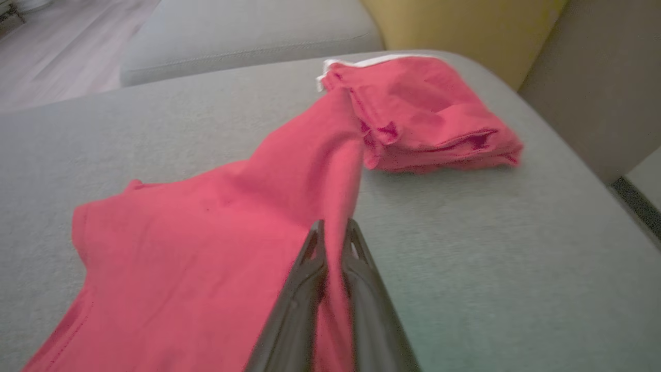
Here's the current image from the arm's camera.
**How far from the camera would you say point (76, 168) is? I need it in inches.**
9.4 inches.

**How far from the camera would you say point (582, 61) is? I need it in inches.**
17.6 inches.

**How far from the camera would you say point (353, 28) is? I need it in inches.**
19.9 inches.

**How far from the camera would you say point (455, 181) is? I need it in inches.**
8.7 inches.

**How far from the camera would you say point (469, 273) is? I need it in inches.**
7.0 inches.

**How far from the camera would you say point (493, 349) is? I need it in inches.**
6.1 inches.

